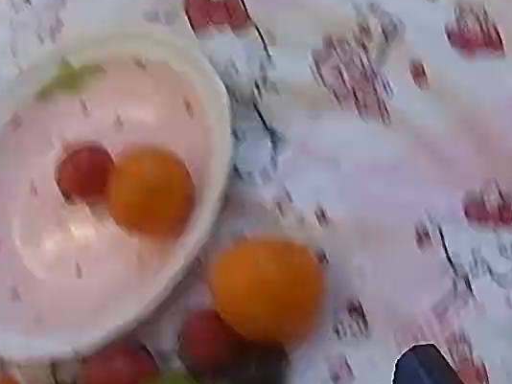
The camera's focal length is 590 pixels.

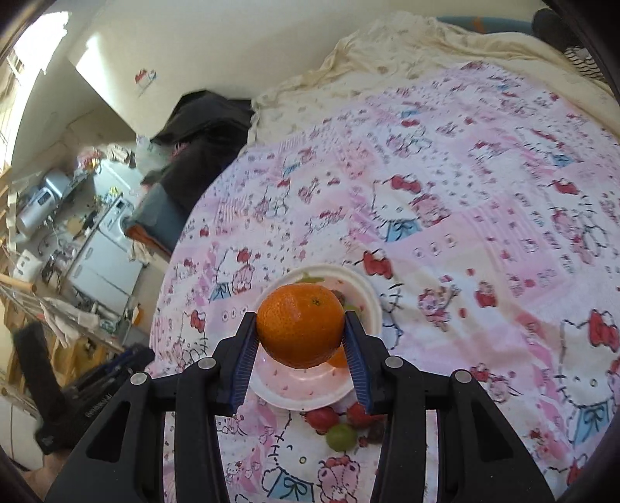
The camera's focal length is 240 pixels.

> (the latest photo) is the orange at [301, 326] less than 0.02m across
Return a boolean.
false
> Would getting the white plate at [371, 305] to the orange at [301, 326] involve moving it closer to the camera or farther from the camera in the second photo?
closer
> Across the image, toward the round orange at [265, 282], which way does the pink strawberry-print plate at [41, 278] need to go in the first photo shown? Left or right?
right
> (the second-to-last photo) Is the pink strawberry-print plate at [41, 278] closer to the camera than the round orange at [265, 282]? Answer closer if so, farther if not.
farther
